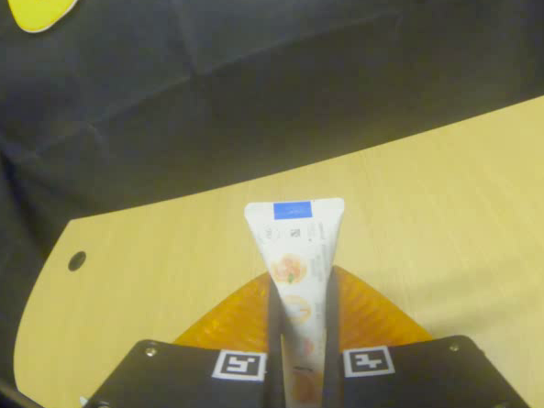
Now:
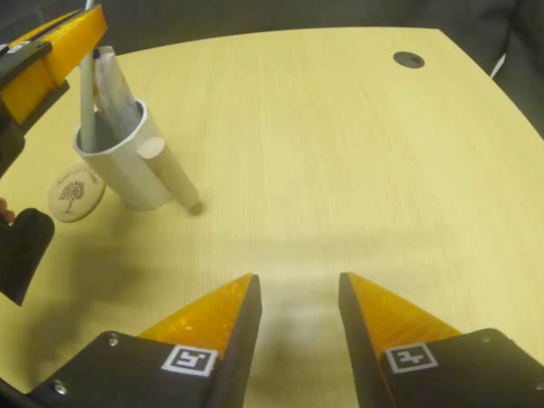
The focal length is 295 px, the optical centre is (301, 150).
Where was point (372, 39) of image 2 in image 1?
[533, 122]
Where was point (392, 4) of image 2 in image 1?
[533, 67]
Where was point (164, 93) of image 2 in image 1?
hidden
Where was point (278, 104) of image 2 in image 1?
[499, 259]
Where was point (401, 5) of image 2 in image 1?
[541, 66]
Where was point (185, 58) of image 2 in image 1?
[323, 190]
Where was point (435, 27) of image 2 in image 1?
out of view
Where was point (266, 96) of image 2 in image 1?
[479, 249]
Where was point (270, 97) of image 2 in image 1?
[484, 250]
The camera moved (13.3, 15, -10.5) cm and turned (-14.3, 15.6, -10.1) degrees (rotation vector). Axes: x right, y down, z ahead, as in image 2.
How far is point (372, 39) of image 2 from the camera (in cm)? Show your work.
Match in image 1: (533, 122)
Lens distortion: too large to triangulate
Depth by eye ~ 51.1 cm
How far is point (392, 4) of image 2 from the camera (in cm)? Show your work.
Match in image 1: (533, 67)
Lens distortion: too large to triangulate
Depth by eye ~ 53.6 cm
